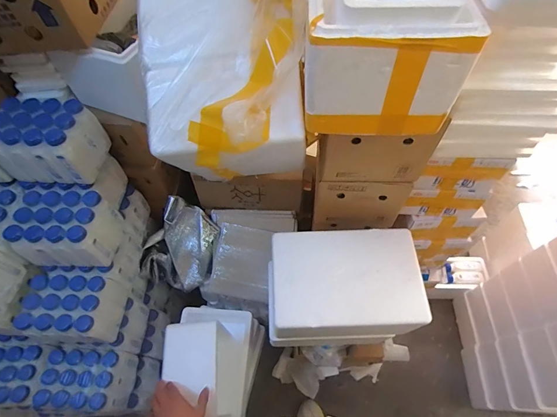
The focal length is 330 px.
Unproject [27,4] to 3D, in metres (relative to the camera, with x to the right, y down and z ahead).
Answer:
(-0.477, -0.388, 0.621)

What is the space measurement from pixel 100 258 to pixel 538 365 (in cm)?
131.3

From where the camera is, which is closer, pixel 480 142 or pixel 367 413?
pixel 480 142

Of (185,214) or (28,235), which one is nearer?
(28,235)

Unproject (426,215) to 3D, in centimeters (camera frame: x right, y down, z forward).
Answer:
(39.6, 2.0, 87.5)

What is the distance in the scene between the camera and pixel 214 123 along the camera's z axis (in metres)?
0.546

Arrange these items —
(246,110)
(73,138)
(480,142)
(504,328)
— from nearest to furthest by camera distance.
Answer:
1. (246,110)
2. (480,142)
3. (73,138)
4. (504,328)

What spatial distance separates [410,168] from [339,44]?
0.363 meters

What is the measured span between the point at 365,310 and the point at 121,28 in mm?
920

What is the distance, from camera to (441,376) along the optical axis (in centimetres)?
135.5

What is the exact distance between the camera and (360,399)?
52.10 inches

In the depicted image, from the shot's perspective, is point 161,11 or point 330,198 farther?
point 330,198

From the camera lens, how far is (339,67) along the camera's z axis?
0.448 metres

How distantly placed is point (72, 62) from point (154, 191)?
0.431 m

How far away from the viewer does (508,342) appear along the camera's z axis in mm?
1144

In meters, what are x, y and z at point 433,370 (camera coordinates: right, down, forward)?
(0.647, 0.680, 1.365)

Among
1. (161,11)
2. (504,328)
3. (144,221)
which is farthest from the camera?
(504,328)

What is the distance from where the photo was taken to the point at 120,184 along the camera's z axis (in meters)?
0.938

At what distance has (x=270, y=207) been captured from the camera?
1104 mm

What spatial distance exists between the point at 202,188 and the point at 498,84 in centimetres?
81.3

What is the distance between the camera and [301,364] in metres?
1.371

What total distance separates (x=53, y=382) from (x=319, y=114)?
0.961 m

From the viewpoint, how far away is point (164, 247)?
108.7 cm
